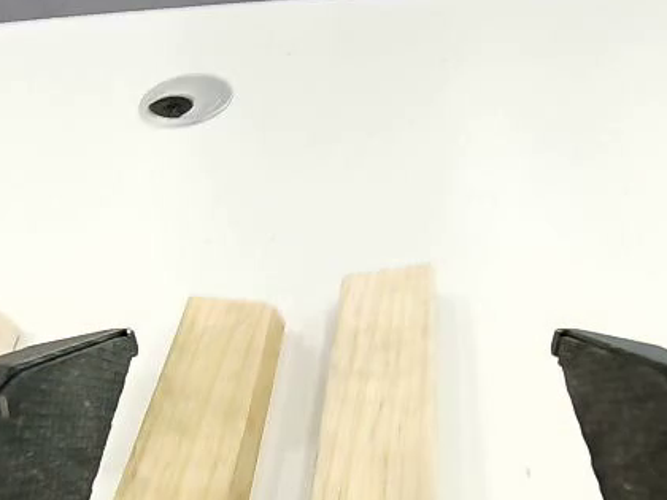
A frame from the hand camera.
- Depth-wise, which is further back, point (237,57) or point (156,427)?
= point (237,57)
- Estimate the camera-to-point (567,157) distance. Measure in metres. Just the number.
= 0.245
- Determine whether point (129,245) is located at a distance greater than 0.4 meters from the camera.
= No
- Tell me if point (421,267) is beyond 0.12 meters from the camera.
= Yes
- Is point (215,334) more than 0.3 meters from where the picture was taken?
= No
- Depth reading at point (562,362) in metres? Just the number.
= 0.097
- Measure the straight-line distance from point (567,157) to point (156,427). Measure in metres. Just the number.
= 0.223
